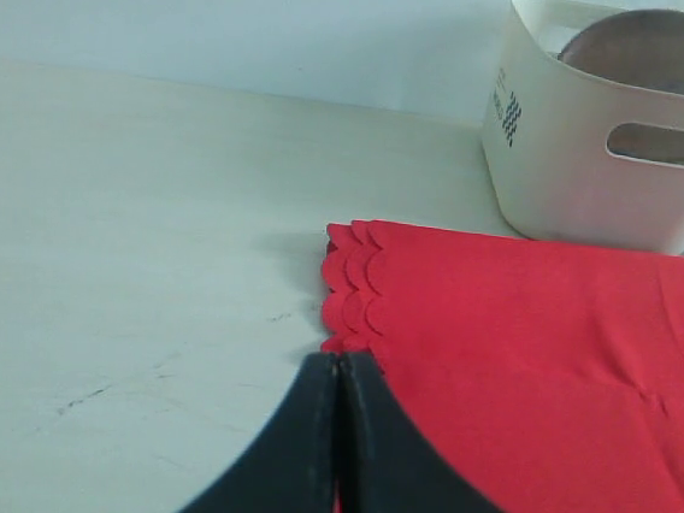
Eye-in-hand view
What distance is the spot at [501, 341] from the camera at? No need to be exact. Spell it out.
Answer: Three hundred seventy-three millimetres
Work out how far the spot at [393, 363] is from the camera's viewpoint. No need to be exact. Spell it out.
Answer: Three hundred forty-seven millimetres
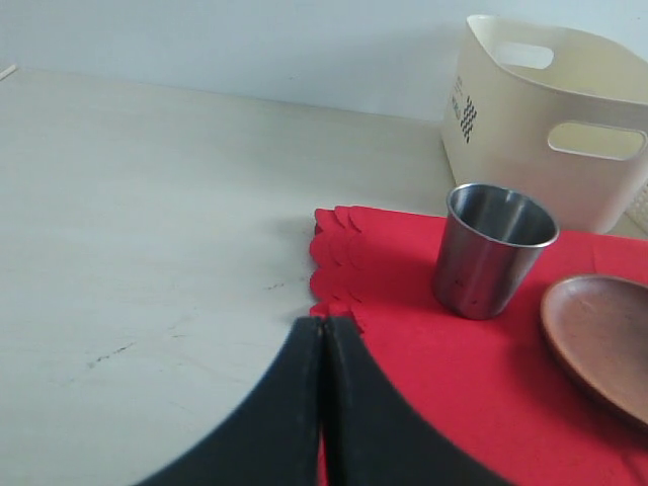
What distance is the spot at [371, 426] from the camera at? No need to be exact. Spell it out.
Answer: Seventy-three millimetres
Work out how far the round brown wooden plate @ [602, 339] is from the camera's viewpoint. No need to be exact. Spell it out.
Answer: Three hundred fifty-seven millimetres
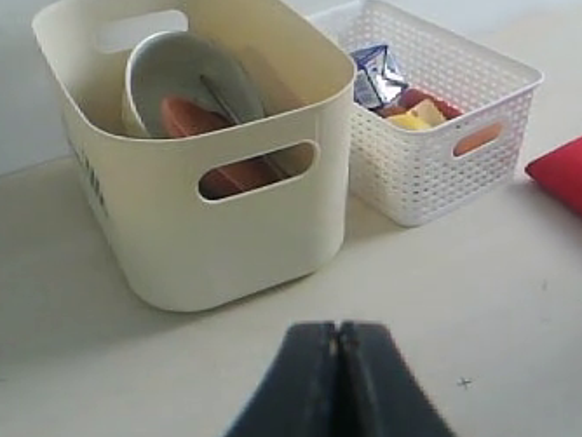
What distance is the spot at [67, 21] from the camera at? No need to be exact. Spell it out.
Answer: Six hundred forty-two millimetres
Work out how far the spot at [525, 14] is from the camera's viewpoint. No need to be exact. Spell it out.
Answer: Nine hundred six millimetres
